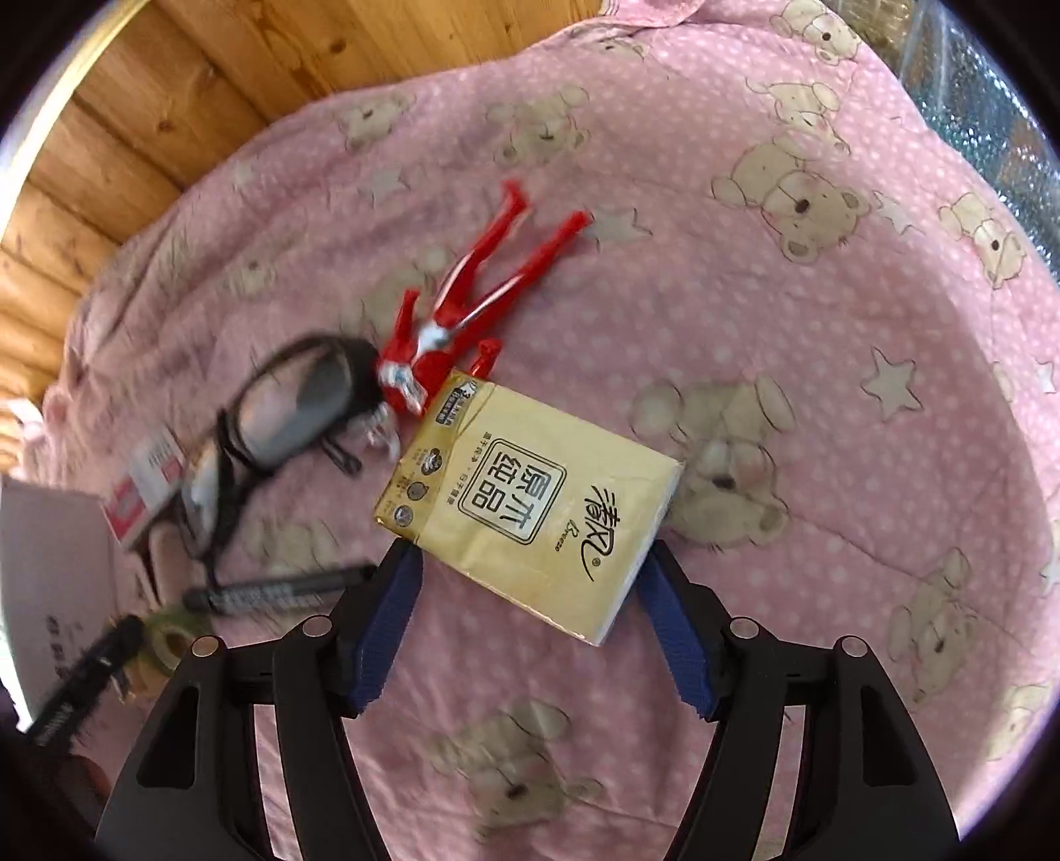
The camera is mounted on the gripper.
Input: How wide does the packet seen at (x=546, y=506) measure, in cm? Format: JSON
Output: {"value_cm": 5.2}
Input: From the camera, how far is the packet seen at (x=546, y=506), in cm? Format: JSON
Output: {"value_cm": 10.5}
